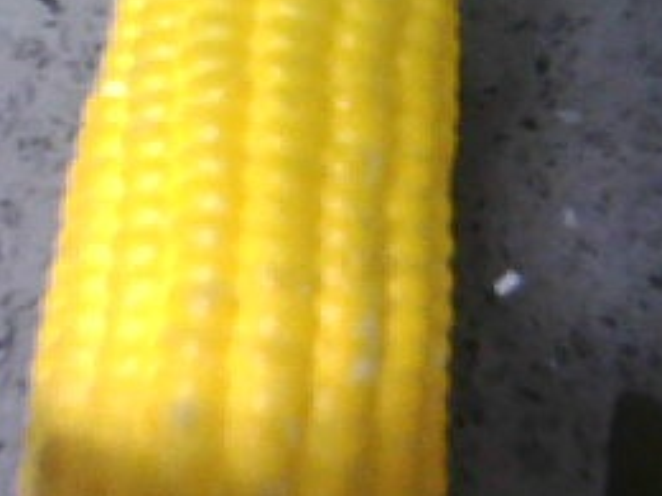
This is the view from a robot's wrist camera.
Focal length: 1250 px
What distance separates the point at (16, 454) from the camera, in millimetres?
175 millimetres, roughly.

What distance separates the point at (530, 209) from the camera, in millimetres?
177 millimetres, roughly.

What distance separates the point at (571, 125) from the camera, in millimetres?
178 millimetres, roughly.

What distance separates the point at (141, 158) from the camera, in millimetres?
136 millimetres, roughly.

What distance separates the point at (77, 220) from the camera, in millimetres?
142 millimetres, roughly.

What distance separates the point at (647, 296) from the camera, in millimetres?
176 millimetres, roughly.

